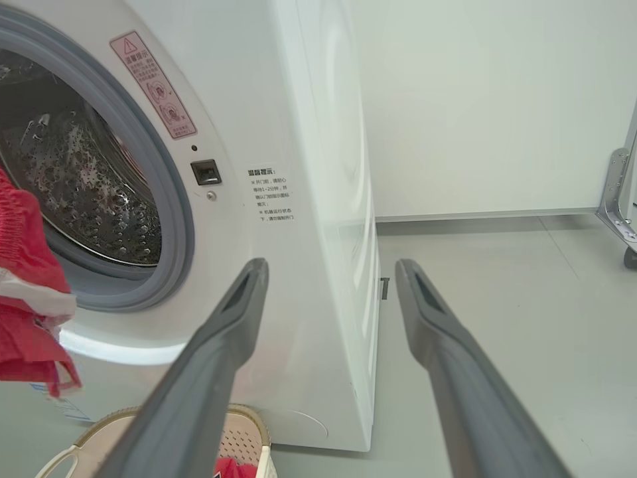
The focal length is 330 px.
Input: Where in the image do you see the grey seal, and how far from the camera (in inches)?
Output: (173, 219), 10.6 inches
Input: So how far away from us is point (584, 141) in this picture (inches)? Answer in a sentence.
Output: It's roughly 25.9 inches from the lens.
